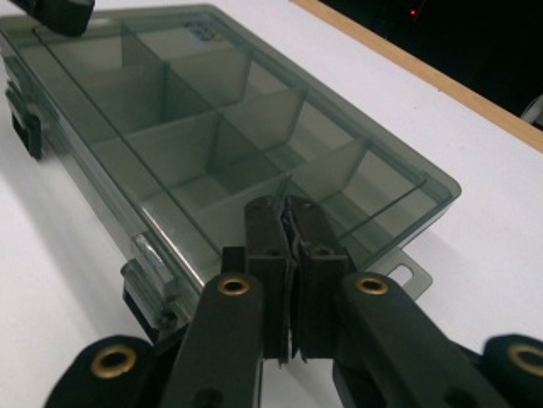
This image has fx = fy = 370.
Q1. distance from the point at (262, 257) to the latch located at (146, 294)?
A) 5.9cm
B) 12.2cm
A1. A)

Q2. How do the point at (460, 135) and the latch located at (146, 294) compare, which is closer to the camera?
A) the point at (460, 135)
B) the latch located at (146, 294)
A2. B)

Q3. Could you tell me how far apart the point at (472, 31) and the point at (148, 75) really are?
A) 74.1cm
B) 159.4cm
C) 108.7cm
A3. B)

